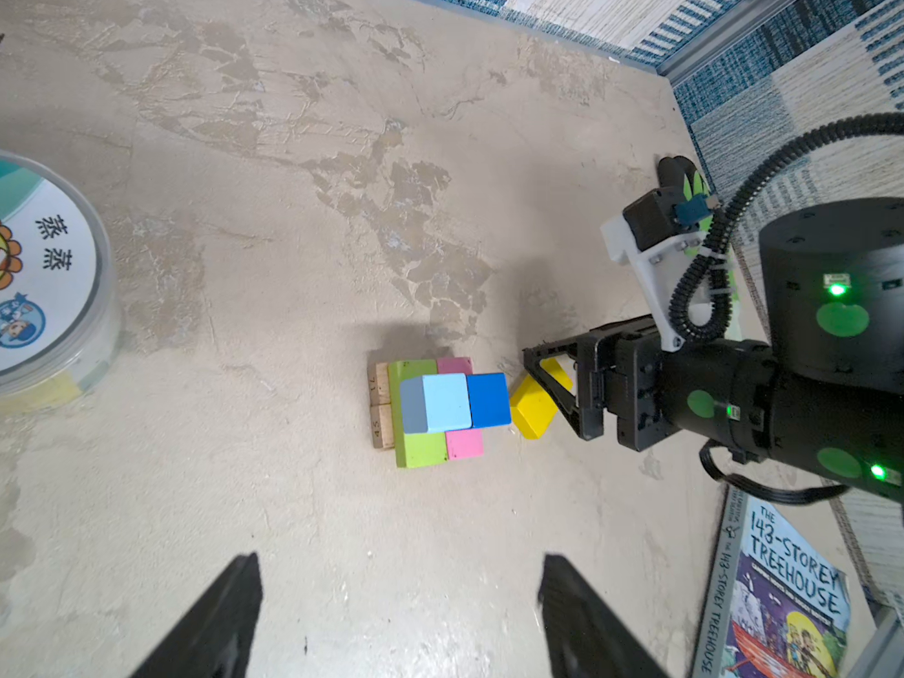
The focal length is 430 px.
1. The dark-blue cube at (x=488, y=386) right of jaws?
[a] No
[b] Yes
b
2. As seen in the frame, on which horizontal side of the yellow block at (x=536, y=410) are the fingertips?
[a] right
[b] left
b
3. Would a 30 centimetres advance along the gripper axis move the fingertips beyond the level of the dark-blue cube at (x=488, y=386)?
[a] No
[b] Yes
b
4. Is advancing the gripper 27 centimetres enough to take its fingertips past the light-blue cube at (x=432, y=397)?
[a] No
[b] Yes
b
5. What direction should the gripper shift laterally to get closer to the light-blue cube at (x=432, y=397)?
[a] left
[b] right
b
